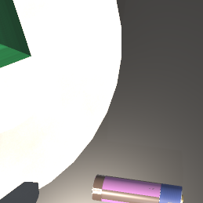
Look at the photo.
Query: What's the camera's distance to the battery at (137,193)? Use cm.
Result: 19.4 cm
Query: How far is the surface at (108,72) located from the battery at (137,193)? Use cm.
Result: 6.9 cm
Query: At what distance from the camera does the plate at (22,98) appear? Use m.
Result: 0.221 m
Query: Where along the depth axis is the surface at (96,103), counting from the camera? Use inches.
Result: 7.7 in
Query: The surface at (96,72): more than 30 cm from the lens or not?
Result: No
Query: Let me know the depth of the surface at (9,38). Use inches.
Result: 7.7 in
